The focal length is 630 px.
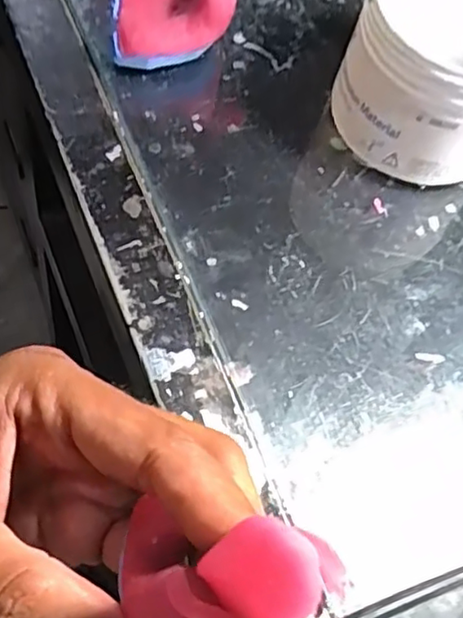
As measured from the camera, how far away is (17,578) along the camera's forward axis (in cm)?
12.0

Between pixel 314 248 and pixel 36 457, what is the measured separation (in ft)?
0.621

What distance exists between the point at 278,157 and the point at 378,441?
0.149 metres

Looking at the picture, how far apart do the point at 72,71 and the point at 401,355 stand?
0.708 feet

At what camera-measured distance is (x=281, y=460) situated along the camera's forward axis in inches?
10.13

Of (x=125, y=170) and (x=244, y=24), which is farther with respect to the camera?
(x=244, y=24)

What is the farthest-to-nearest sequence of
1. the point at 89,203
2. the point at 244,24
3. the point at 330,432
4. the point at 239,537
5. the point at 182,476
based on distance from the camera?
the point at 244,24 > the point at 89,203 > the point at 330,432 > the point at 182,476 > the point at 239,537

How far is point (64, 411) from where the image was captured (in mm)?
147

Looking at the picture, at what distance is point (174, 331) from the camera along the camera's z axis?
280 mm

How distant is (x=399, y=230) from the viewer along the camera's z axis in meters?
0.328

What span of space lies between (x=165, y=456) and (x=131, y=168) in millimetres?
215

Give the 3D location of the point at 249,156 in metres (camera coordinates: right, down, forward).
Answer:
(0.006, -0.069, 0.338)

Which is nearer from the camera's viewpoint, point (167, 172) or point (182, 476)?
point (182, 476)

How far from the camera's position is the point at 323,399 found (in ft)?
0.898

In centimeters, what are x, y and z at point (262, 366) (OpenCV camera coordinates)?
(1.2, 2.7, 27.8)

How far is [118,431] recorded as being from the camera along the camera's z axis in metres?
0.141

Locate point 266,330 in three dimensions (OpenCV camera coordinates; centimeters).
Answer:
(1.4, 1.2, 28.8)

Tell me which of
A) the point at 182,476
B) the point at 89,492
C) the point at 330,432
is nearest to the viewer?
the point at 182,476

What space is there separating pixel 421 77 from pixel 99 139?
14.3 cm

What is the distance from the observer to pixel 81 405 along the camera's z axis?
147 mm

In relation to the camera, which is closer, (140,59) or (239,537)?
(239,537)

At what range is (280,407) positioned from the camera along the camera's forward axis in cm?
26.9

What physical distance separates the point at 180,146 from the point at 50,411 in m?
0.212
